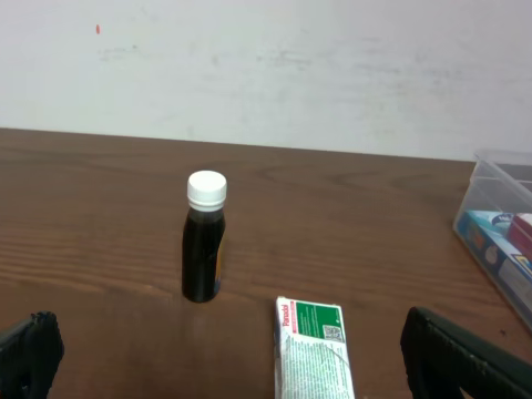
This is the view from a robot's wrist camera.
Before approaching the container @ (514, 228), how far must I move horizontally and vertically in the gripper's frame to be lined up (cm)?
28.1 right / 10.4 down
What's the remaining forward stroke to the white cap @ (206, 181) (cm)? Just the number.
17.9
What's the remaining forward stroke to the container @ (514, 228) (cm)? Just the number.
22.6
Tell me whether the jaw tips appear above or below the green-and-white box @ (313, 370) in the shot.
above
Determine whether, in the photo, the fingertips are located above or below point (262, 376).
above
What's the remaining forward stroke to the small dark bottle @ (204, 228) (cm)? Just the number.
17.1
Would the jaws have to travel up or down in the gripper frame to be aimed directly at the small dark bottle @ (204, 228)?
down
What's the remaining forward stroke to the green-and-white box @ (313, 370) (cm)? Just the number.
9.0
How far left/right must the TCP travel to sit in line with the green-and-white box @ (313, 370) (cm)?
5.9 right
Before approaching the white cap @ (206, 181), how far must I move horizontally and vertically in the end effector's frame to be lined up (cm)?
1.2 left / 3.4 down
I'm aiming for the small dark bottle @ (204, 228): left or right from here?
left
